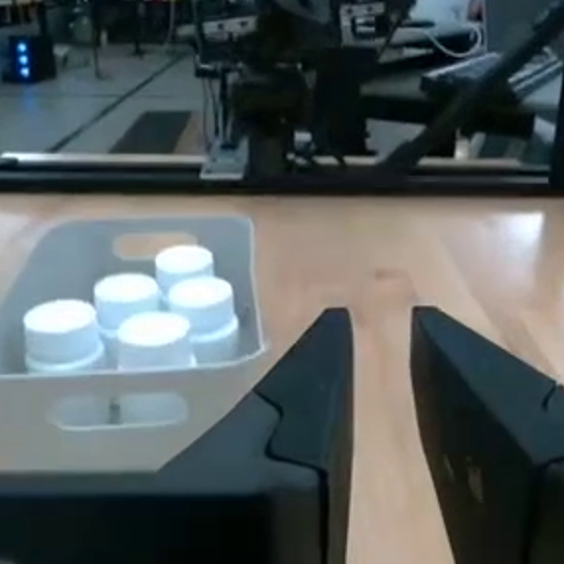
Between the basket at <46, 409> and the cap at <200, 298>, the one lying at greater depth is the cap.
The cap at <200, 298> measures 0.036 m across.
